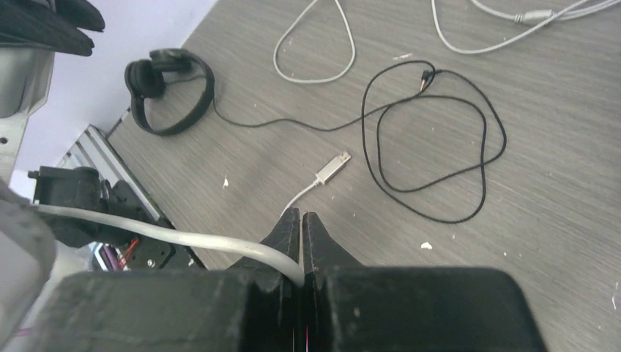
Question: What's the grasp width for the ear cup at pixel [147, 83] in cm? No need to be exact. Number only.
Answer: 6

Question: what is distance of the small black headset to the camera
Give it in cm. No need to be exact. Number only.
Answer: 54

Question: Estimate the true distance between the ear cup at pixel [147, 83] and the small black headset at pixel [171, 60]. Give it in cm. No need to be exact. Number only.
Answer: 7

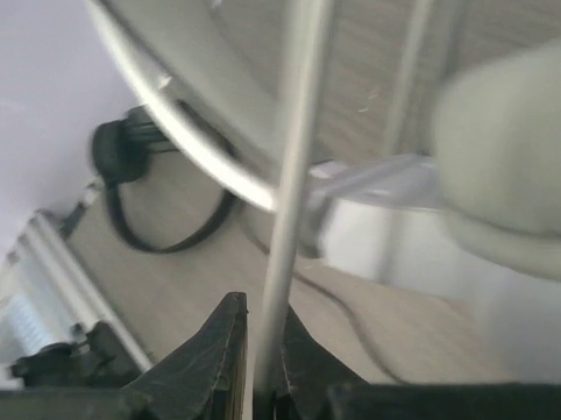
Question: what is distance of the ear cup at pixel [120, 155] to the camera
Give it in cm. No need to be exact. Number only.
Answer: 53

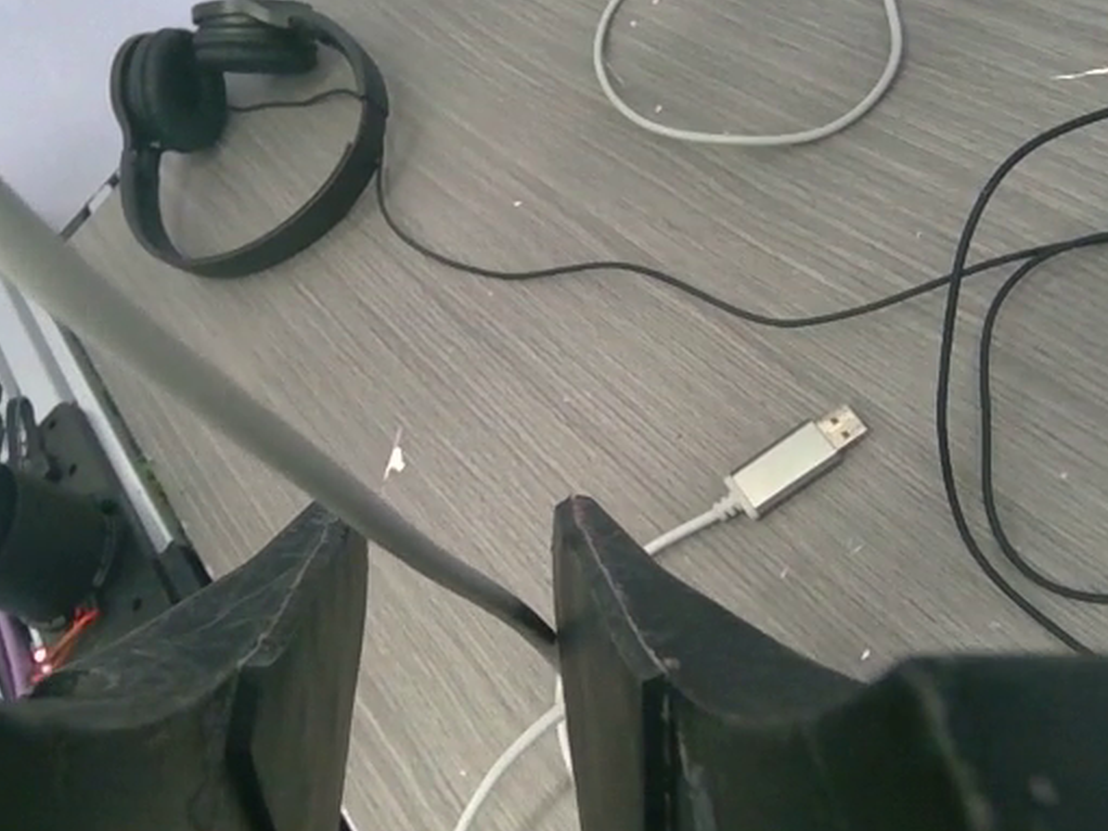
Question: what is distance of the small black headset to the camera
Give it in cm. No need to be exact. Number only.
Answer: 50

